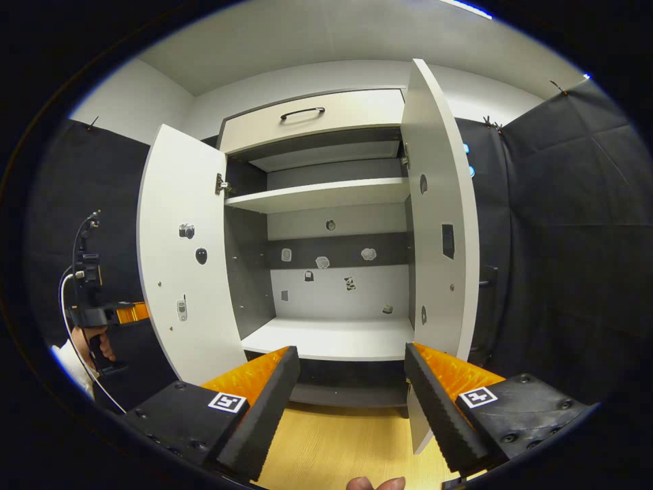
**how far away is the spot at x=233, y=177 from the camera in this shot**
16.3 in.

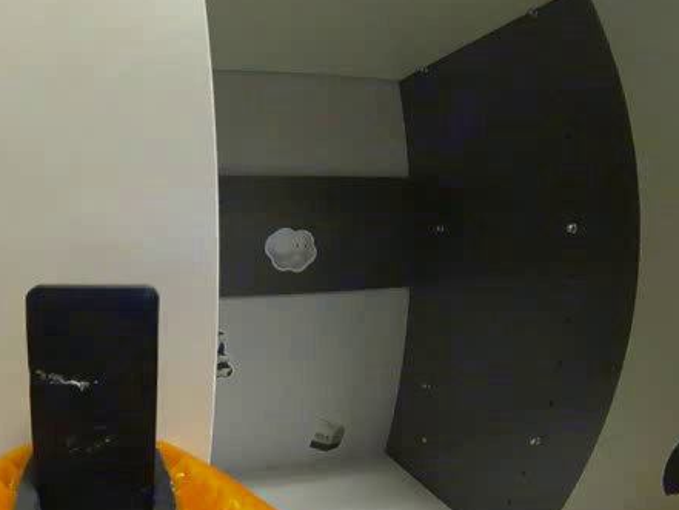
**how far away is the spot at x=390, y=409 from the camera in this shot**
22.2 in.

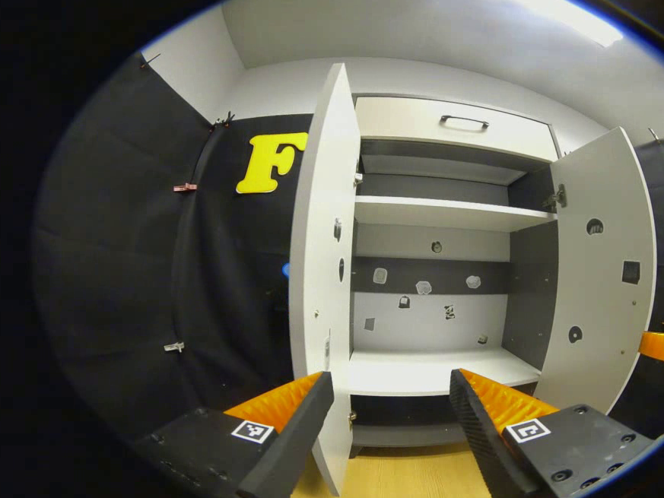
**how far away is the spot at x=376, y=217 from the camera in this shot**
25.7 in.

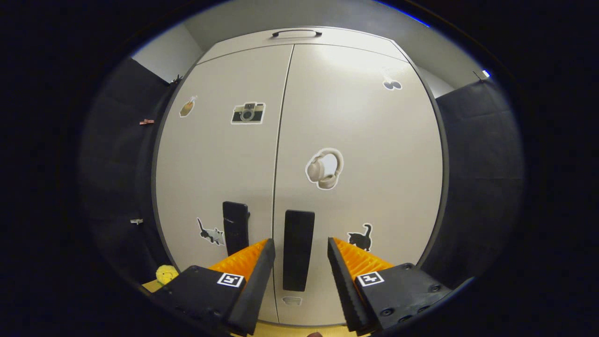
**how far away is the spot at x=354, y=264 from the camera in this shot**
3.2 in.

